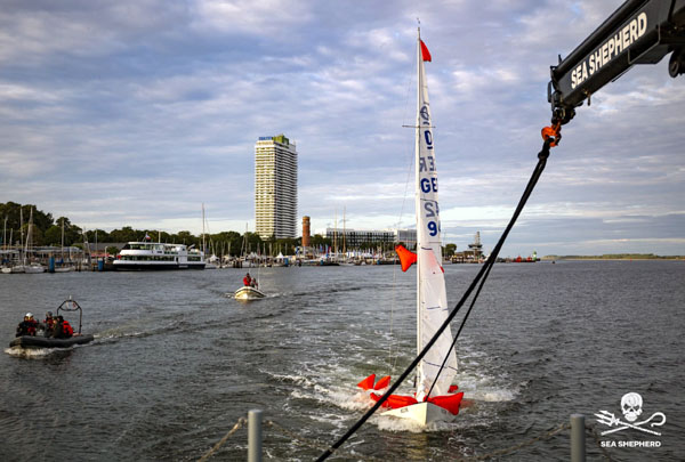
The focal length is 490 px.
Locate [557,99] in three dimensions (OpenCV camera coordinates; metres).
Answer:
(2.89, -1.76, 6.63)

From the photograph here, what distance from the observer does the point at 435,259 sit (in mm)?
15531

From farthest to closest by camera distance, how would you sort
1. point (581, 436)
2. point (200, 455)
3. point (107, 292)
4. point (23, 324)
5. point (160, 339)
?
point (107, 292), point (160, 339), point (23, 324), point (200, 455), point (581, 436)

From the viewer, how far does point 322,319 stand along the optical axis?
44094mm

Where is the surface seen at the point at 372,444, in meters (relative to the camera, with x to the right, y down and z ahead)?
(0.96, 6.75, 15.59)

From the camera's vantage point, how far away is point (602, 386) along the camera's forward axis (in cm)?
2280

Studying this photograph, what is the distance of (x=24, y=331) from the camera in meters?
28.7

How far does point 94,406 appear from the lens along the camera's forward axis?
19.6m

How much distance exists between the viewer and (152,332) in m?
37.0

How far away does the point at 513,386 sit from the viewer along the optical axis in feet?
73.5

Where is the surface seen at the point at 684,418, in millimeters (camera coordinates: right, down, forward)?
(12708, 6959, 18328)

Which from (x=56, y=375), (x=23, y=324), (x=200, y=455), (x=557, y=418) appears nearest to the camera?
(x=200, y=455)

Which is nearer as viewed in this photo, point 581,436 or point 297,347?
point 581,436

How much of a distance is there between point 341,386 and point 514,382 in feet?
26.5

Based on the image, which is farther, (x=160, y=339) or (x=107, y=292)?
(x=107, y=292)

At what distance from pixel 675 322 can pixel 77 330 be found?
5087 centimetres

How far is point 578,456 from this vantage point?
536cm

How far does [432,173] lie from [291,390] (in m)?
11.8

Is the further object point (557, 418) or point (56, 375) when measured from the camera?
point (56, 375)

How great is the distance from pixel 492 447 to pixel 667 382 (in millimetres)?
13338

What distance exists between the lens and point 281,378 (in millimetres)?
23625

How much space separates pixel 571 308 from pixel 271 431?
47.2m

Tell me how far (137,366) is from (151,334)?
34.0ft
